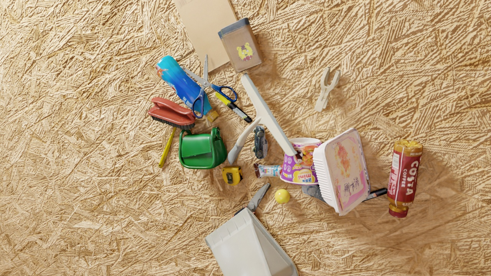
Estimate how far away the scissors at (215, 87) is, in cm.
92.2
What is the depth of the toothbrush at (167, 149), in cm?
108.3
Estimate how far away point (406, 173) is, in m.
0.754
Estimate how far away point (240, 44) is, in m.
0.844
